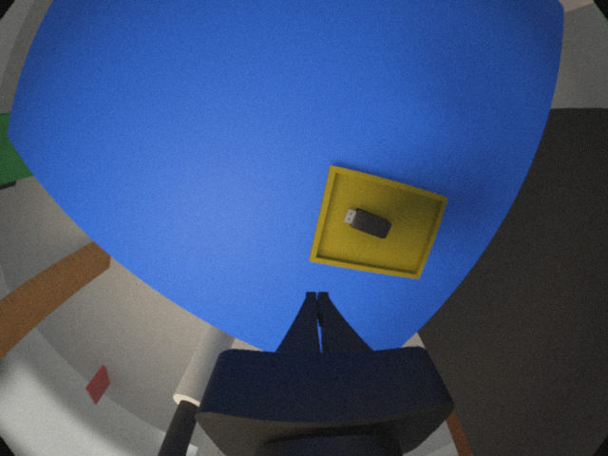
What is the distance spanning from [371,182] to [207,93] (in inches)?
7.91

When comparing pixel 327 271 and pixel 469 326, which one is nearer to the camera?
pixel 327 271

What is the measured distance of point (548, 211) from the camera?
0.374 meters

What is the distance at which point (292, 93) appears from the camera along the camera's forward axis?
202mm

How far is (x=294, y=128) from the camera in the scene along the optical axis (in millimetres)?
214

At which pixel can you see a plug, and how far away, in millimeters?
(368, 222), 230 millimeters

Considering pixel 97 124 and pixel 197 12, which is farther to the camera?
pixel 97 124

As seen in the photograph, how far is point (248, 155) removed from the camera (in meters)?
0.223

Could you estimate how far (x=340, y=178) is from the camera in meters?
0.226

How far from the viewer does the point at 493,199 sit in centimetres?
22.7

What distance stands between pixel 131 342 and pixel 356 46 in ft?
7.268

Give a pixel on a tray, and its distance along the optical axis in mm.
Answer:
(388, 203), 232 mm

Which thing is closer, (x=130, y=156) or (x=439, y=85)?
(x=439, y=85)

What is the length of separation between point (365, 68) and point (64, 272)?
54.97 inches

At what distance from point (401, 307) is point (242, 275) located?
0.212 m

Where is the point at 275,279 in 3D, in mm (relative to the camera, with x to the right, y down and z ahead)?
(-35, 62, 268)

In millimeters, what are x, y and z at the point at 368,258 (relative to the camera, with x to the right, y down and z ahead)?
(73, 35, 253)

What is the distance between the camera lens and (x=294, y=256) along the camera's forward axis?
25.7 cm

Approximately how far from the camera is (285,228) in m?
0.247
